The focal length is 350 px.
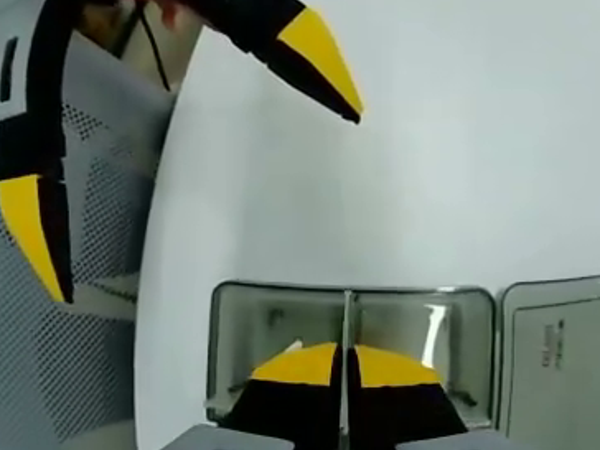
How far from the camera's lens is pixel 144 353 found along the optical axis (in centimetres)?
19.5

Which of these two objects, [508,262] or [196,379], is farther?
[196,379]

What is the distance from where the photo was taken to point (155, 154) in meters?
0.24

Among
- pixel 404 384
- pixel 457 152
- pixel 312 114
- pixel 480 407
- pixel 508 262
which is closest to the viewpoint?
pixel 404 384

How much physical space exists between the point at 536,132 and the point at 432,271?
109mm

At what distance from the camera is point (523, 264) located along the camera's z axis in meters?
0.16

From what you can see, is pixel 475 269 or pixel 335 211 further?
pixel 335 211

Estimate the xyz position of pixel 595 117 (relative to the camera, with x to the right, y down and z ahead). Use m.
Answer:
(0.195, -0.067, 0.162)

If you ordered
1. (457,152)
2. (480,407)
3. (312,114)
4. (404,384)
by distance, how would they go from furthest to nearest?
(312,114), (457,152), (480,407), (404,384)

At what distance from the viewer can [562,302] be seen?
4.81 inches

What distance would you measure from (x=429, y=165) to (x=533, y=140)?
0.229 feet

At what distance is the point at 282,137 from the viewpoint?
21.0 cm

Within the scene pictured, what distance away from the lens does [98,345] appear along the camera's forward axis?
22.0 centimetres

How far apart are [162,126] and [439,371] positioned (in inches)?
9.52

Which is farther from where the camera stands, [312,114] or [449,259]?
[312,114]

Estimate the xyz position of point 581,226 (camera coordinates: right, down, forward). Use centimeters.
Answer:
(15.7, 0.5, 15.1)

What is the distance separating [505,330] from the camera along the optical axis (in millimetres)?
119

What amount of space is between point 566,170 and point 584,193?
18 mm

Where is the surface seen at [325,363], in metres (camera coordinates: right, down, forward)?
(0.006, 0.040, 0.095)

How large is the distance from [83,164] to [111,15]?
1.52m

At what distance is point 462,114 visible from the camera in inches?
7.32

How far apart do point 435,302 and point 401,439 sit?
7.6 centimetres

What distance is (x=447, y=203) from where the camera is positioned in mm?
175
